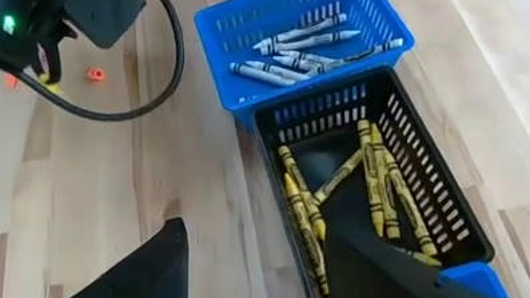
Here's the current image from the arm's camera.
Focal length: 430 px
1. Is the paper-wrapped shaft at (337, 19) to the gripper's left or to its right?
right
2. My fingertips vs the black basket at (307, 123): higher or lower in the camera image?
lower
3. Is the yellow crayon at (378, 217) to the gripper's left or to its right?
right
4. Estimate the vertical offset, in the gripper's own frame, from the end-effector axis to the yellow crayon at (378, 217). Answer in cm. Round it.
9 cm down
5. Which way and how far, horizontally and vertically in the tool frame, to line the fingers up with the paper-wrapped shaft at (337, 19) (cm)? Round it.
10 cm right, 4 cm up
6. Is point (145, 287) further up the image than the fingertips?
no
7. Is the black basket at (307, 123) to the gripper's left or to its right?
right
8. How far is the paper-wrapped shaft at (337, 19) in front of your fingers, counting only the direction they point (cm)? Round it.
34 cm
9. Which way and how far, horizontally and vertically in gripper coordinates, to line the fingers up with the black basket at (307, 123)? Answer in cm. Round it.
6 cm right, 4 cm down
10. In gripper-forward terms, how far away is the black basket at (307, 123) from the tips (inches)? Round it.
10 in
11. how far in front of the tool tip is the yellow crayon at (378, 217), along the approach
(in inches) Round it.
7 in
